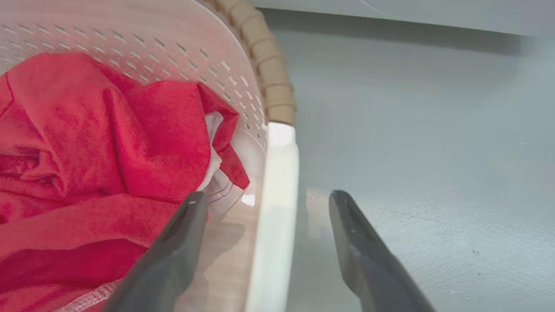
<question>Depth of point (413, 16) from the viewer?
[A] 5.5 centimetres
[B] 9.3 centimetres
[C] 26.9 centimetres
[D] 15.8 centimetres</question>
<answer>[C] 26.9 centimetres</answer>
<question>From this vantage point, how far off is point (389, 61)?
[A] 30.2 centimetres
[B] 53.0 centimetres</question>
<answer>[A] 30.2 centimetres</answer>
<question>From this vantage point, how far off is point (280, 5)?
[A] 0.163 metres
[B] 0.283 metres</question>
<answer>[B] 0.283 metres</answer>
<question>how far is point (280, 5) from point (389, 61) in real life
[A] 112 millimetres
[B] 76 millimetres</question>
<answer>[A] 112 millimetres</answer>
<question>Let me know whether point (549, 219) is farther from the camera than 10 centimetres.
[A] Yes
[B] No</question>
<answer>[A] Yes</answer>
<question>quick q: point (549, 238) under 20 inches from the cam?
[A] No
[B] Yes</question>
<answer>[B] Yes</answer>
